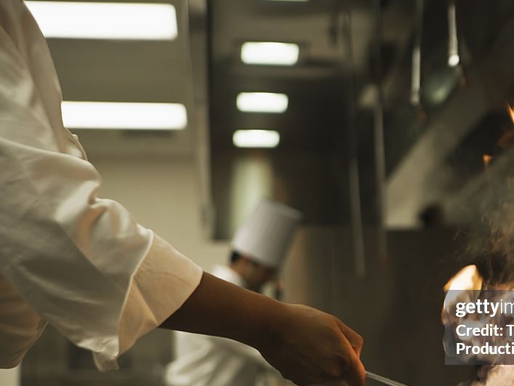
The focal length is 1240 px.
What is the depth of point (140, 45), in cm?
495.7
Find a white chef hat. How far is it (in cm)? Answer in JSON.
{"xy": [267, 234], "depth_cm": 453.3}
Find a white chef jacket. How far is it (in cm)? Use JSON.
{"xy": [211, 368], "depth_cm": 449.9}
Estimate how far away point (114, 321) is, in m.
2.093
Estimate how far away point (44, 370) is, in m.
6.113
